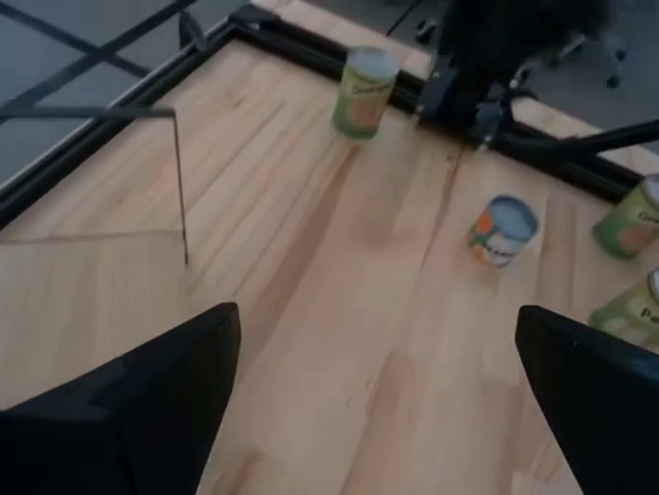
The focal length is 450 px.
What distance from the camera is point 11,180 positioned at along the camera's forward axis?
451 mm

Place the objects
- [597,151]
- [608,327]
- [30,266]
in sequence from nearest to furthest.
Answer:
1. [30,266]
2. [608,327]
3. [597,151]

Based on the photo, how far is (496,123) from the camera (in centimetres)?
65.3

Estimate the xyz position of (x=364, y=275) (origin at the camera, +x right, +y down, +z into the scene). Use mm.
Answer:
(39, 31, 484)

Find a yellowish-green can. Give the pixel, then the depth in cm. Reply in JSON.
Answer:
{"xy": [365, 94], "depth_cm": 56.0}

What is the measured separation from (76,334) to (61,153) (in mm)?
235

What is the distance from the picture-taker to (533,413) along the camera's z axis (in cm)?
42.6

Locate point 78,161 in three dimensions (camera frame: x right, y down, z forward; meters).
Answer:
(-0.275, -0.094, 0.498)

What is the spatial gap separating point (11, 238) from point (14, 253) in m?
0.07

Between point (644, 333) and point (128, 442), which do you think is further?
point (644, 333)

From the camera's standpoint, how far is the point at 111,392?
6.3 centimetres

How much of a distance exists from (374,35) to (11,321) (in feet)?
2.29

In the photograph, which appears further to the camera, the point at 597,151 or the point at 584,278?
the point at 597,151

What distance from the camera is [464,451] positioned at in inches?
15.43

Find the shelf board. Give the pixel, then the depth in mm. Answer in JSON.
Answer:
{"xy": [35, 297], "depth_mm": 356}

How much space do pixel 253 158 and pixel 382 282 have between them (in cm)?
22.4

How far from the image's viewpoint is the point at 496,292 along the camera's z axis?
1.657 ft

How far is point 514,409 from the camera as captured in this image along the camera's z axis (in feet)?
1.39

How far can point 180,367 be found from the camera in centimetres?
7.5
